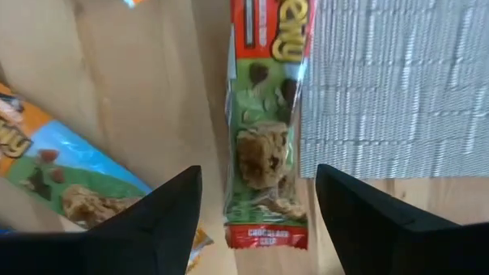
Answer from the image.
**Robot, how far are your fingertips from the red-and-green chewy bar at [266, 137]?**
2.0cm

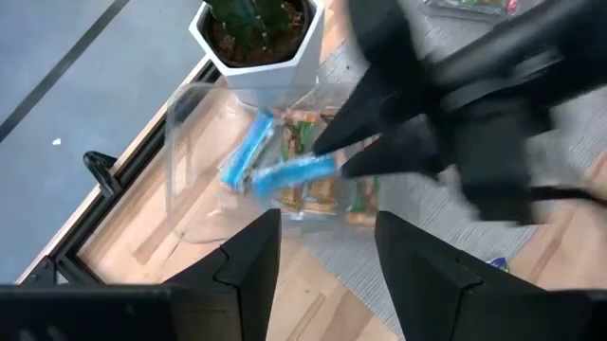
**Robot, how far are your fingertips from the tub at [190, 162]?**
39.7cm

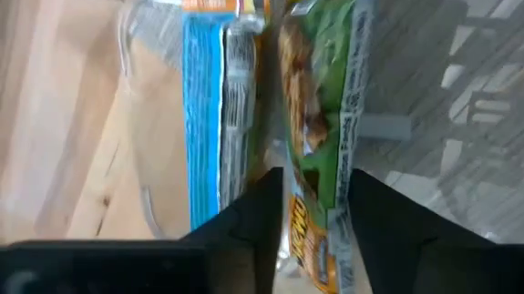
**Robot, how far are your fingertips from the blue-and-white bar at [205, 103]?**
5.5cm

